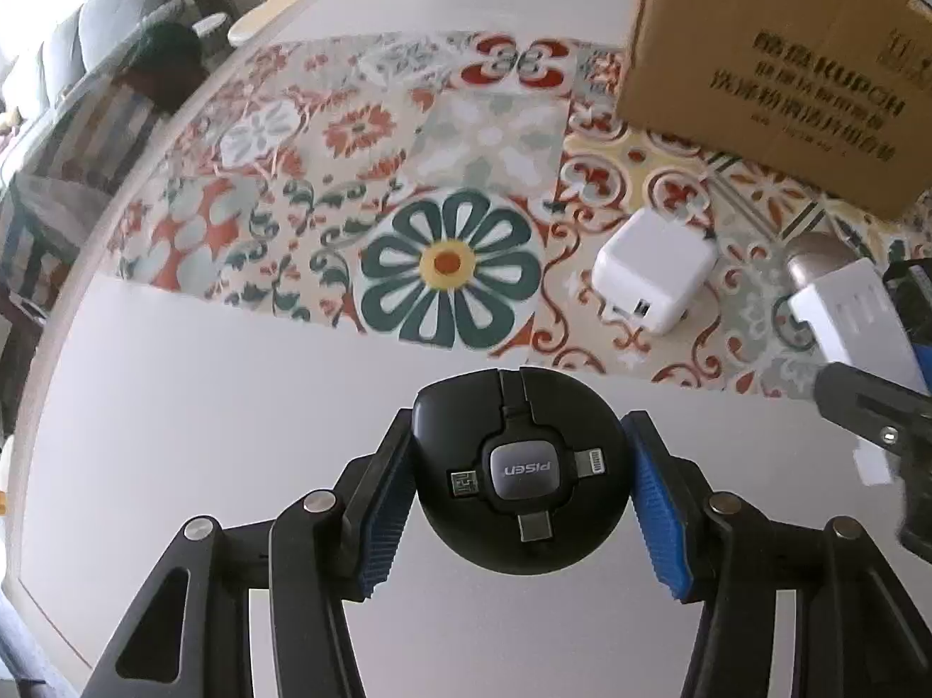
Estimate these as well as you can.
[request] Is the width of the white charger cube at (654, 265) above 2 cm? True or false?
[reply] True
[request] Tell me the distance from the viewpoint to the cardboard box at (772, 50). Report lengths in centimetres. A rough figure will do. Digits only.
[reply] 17
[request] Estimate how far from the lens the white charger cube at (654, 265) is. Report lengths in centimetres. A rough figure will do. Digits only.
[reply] 18
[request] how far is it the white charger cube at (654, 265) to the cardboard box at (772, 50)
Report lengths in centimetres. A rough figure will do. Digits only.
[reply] 14
